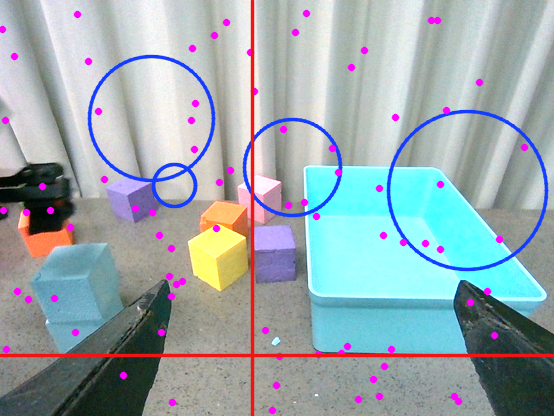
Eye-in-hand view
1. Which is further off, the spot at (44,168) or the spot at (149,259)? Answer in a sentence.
The spot at (149,259) is deeper.
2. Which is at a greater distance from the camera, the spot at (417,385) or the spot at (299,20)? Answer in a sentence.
The spot at (299,20) is more distant.
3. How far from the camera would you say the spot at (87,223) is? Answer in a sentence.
It's roughly 64.8cm from the lens.
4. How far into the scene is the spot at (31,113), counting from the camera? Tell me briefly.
About 62.2cm from the camera.
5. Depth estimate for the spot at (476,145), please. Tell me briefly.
Estimated at 69.0cm.
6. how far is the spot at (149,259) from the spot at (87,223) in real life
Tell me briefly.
19.0cm or so.
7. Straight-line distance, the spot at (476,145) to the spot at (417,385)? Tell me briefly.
Looks like 52.2cm.
